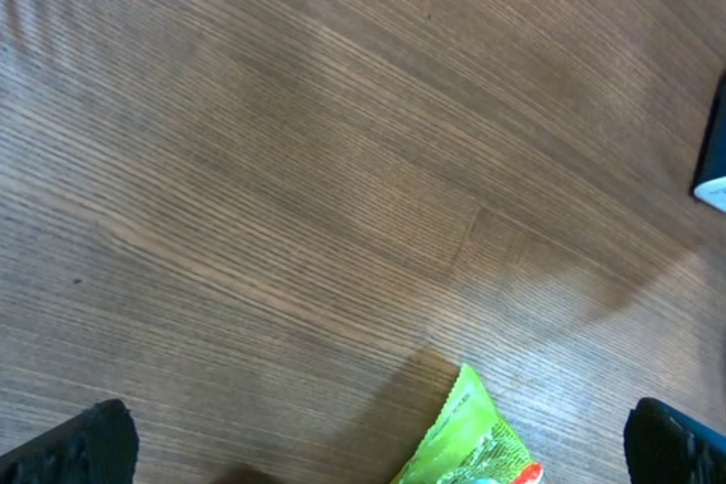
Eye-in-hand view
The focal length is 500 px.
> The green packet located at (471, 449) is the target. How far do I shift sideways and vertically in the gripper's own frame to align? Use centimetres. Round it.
right by 5 centimetres, down by 14 centimetres
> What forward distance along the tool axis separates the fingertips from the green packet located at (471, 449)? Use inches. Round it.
5 inches
